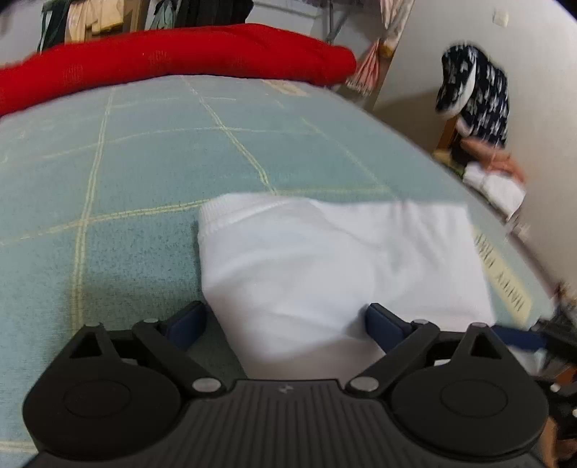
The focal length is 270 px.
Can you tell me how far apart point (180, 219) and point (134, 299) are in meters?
0.069

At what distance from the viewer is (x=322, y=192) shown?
0.806ft

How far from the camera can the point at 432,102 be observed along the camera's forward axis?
1.172 metres

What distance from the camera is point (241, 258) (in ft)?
0.415

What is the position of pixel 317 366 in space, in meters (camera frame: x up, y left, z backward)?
(-0.054, -0.014, -0.107)

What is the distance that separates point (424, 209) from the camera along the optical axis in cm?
18.9

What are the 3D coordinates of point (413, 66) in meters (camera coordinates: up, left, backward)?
(1.041, -0.754, -1.196)

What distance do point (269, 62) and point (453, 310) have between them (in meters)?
0.650

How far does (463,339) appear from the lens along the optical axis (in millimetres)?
72

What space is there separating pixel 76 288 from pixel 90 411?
0.352 ft

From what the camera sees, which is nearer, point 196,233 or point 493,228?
point 196,233

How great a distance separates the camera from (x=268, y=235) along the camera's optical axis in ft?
0.443

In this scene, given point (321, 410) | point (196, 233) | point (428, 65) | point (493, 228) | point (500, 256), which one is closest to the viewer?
point (321, 410)

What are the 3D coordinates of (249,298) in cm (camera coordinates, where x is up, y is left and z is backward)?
(-2.5, 1.6, -11.6)

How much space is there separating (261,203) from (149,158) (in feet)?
0.495

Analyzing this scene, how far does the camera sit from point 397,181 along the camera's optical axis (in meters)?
0.316

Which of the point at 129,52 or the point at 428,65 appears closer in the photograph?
the point at 129,52

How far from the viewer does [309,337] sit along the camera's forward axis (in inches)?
4.49

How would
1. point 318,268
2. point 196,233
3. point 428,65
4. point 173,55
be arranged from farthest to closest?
point 428,65 > point 173,55 > point 196,233 > point 318,268

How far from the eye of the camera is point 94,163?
199mm

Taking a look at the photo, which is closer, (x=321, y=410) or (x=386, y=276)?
(x=321, y=410)

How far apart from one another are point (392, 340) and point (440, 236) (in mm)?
113

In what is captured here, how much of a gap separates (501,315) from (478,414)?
0.743ft
